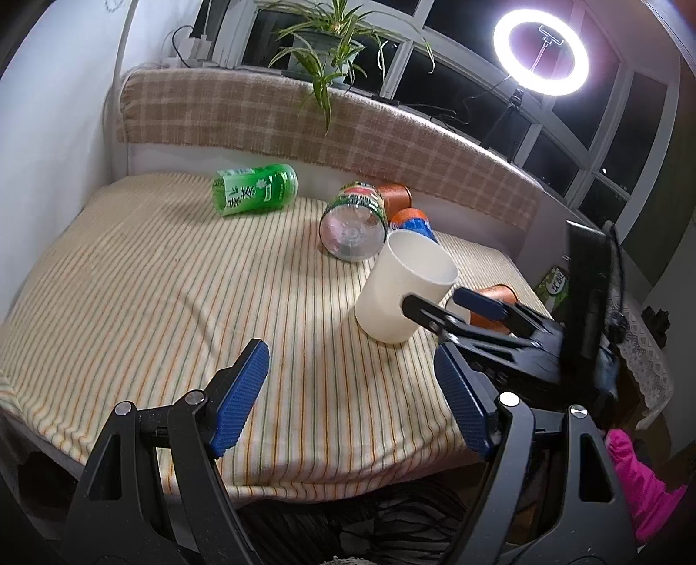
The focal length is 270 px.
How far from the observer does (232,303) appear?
0.247 m

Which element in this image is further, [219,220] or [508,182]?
[508,182]

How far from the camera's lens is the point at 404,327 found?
0.826ft

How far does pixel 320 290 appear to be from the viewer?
300mm

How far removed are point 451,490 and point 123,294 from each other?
0.499 meters

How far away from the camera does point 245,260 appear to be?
0.976 feet

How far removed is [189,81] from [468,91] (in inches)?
50.49

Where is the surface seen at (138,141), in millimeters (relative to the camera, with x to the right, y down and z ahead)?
(-380, -244, 327)

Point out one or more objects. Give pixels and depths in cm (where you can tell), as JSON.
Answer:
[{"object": "cup", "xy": [402, 291]}, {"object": "bedcover", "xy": [152, 304], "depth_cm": 20.6}]

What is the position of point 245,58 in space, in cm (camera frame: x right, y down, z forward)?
(-43.8, -91.9, 79.3)

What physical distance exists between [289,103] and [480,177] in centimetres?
40.2

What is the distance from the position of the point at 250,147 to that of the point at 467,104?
121.8cm

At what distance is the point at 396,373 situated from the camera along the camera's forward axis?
0.248 meters

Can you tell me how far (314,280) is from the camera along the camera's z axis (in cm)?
30.9

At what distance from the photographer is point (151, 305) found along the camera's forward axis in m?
0.205

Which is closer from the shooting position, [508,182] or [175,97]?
[175,97]

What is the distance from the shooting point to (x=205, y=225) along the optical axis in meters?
0.316

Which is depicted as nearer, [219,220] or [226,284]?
[226,284]
